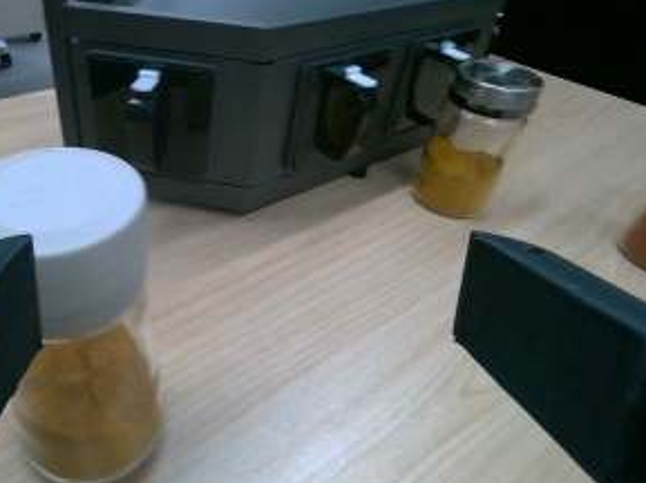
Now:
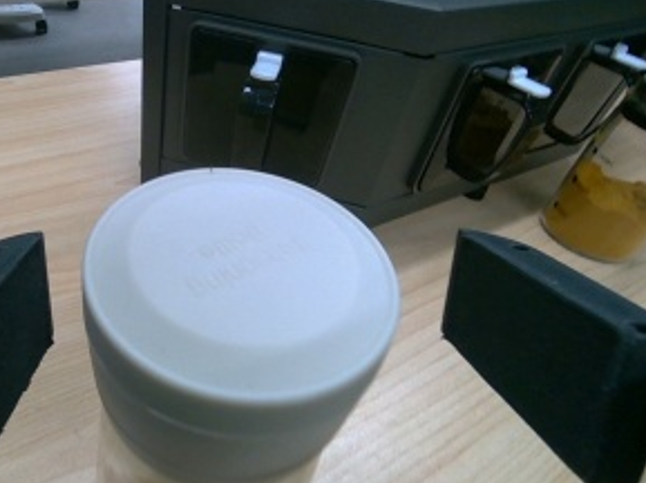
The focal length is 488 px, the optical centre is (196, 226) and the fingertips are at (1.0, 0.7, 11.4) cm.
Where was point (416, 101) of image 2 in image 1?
[268, 99]
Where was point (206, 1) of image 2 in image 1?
[95, 34]
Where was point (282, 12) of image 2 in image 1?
[152, 38]
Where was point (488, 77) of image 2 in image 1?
[331, 74]
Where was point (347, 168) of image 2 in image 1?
[227, 158]
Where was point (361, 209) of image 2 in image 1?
[243, 189]
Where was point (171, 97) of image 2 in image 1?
[81, 112]
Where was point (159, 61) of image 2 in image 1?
[68, 84]
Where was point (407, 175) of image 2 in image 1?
[282, 160]
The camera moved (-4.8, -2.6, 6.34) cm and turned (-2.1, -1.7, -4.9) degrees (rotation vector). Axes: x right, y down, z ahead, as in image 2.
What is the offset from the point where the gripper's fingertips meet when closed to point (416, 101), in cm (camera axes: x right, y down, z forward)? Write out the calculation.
In image 1: (268, 99)
Lens distortion: small
Without the rotation = (268, 99) rotated by (2.1, 1.7, 4.9) degrees = (295, 86)
Shift in x = 295 − 416 = -121 px
Pixels from centre = 295 − 196 = 99 px
Depth = (focal length × move right − pixels from centre × move ahead) ÷ shift = (488 × (-4.8) − 99 × 6.34) ÷ (-121) = (-2342.4 − 627.66) ÷ (-121) = -2970.06 ÷ (-121) = 24.5 cm
Right of the camera = (x − centre x) × depth ÷ focal length = (416 − 196) × 24.5 ÷ 488 = 11.0 cm
Down from the camera = (y − centre y) × depth ÷ focal length = (101 − 226) × 24.5 ÷ 488 = -6.3 cm
From the fingertips = (right, down, depth) − fingertips = (11.0, -6.3, 24.5) − (1.0, 0.7, 11.4) = (10.0, -7.0, 13.1) cm
If I closed now, would that point be between the fingertips? no
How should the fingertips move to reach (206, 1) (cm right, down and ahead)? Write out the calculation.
In image 1: (95, 34)
Lens distortion: small
Without the rotation = (95, 34) rotated by (2.1, 1.7, 4.9) degrees = (126, 7)
Shift in x = 126 − 206 = -80 px
Pixels from centre = 126 − 196 = -70 px
Depth = (focal length × move right − pixels from centre × move ahead) ÷ shift = (488 × (-4.8) − (-70) × 6.34) ÷ (-80) = (-2342.4 − (-443.8)) ÷ (-80) = -1898.6 ÷ (-80) = 23.7 cm
Right of the camera = (x − centre x) × depth ÷ focal length = (206 − 196) × 23.7 ÷ 488 = 0.5 cm
Down from the camera = (y − centre y) × depth ÷ focal length = (1 − 226) × 23.7 ÷ 488 = -10.9 cm
From the fingertips = (right, down, depth) − fingertips = (0.5, -10.9, 23.7) − (1.0, 0.7, 11.4) = (-0.5, -11.6, 12.3) cm
If I closed now, would that point be between the fingertips? no
